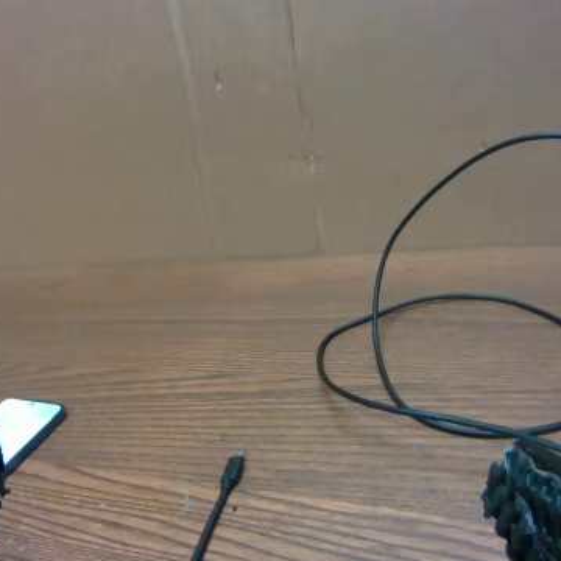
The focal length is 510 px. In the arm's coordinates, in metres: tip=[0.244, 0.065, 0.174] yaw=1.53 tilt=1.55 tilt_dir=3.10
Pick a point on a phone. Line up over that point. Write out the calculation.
Phone: pixel (22, 421)
Going straight down, the gripper lands: below the image
Error right in the image ≈ -0.240 m
Error up in the image ≈ 0.265 m
Image right, in the arm's axes = (cos(yaw), sin(yaw)) = (cos(1.53), sin(1.53)) = (0.041, 0.999)
Image up, in the arm's axes = (-sin(yaw), cos(yaw)) = (-0.999, 0.041)
Move = error right × image right + error up × image up = -0.240 × (0.041, 0.999) + 0.265 × (-0.999, 0.041) = (-0.275, -0.229) m
New position = tip + move = (0.244, 0.065) + (-0.275, -0.229) = (-0.031, -0.164) m
Distance to move = √((-0.275)² + (-0.229)²) = 0.358 m
Already lined up (within 0.02 m)? 0.358 ≥ 0.02, so no
